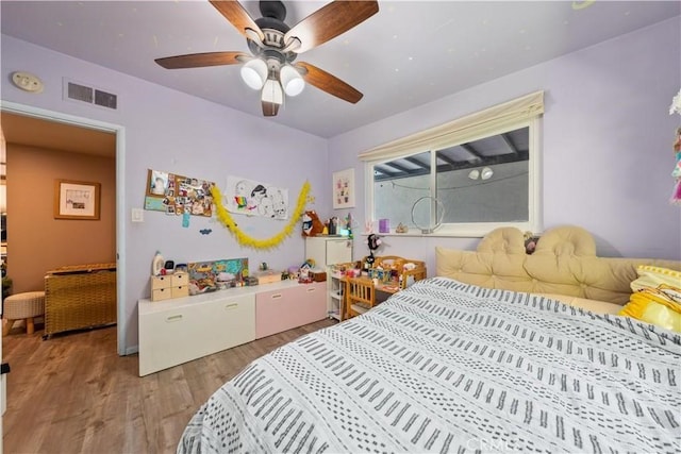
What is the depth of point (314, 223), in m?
3.180
